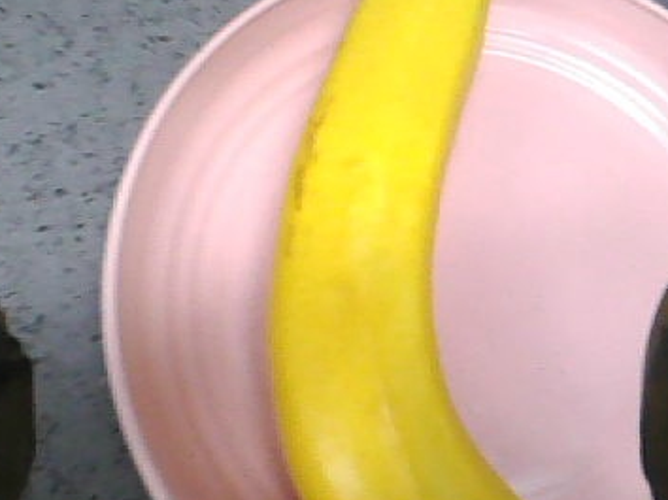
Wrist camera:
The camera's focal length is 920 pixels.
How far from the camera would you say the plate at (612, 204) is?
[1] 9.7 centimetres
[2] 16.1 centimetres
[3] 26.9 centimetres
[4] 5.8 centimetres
3

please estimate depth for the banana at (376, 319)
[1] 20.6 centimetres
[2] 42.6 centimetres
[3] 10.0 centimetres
1

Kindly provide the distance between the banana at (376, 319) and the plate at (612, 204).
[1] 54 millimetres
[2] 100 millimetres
2

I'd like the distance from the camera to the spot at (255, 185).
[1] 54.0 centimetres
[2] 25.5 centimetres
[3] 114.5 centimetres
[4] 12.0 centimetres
2

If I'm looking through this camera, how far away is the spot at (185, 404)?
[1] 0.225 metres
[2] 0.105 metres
1

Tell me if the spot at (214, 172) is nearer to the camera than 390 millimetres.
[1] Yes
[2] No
1

